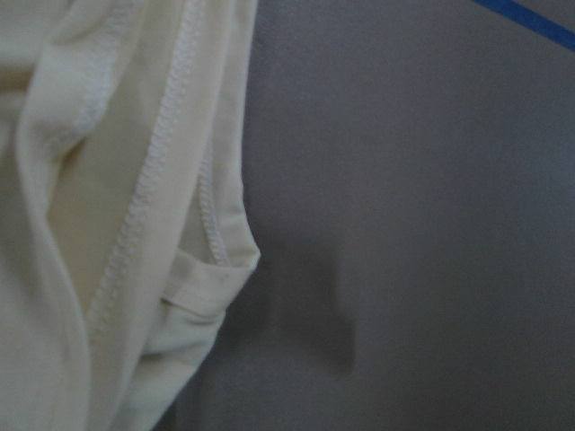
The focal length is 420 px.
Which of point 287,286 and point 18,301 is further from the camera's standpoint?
point 287,286

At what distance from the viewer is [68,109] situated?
0.418 ft

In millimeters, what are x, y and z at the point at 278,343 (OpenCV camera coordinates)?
(-4, 53, 169)

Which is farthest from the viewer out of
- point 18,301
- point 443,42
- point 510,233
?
point 510,233

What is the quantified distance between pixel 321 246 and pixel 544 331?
15.4 centimetres

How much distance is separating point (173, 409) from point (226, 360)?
2.5cm

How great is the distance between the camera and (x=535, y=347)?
232 mm

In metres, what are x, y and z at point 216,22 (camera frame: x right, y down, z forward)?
(-0.026, -0.068, 0.147)

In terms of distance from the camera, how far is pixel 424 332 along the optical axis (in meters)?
0.200

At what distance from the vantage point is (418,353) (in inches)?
7.82

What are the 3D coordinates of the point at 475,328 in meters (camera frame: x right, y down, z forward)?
(0.096, 0.059, 0.214)

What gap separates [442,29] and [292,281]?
14.1 cm

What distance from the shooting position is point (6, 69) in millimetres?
122

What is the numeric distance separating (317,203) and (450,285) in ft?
0.279

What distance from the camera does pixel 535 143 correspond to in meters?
0.228

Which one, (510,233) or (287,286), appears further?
(510,233)

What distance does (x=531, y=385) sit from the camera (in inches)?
9.13

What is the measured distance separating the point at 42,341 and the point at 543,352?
24.9 centimetres

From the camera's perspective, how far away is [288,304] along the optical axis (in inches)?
6.70

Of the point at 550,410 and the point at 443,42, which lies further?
the point at 550,410

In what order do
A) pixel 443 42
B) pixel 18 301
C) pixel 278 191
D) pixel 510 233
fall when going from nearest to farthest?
pixel 18 301
pixel 278 191
pixel 443 42
pixel 510 233

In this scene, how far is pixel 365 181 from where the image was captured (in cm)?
18.4
